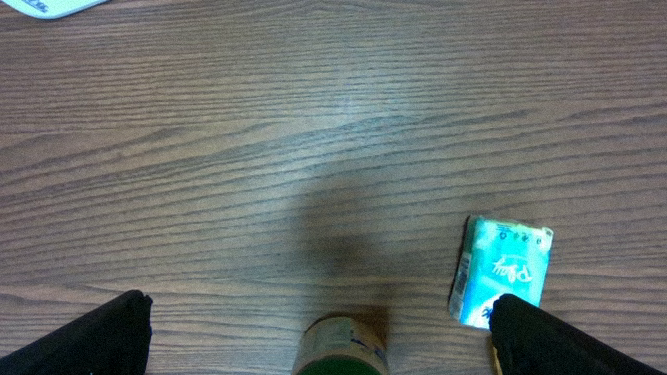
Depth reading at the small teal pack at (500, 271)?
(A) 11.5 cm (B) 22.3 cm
(B)
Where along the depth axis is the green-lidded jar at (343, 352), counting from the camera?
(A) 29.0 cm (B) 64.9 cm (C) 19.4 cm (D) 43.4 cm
(C)
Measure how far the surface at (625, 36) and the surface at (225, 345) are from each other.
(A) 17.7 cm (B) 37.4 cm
(B)
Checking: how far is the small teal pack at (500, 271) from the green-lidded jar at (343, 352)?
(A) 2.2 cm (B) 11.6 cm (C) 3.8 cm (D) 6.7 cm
(B)
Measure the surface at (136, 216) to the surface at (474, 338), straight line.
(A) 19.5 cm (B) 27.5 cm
(B)
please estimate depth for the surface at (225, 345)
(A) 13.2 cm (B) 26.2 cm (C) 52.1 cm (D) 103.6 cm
(B)
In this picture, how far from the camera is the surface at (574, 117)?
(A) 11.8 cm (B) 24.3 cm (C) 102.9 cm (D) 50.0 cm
(B)
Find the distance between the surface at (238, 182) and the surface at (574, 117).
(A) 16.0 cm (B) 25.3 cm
(B)
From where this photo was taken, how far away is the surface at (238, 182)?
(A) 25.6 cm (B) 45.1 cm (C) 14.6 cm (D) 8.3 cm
(A)
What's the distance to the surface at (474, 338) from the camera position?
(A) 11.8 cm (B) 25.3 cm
(B)
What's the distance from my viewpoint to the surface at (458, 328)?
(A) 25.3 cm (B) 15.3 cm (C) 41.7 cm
(A)
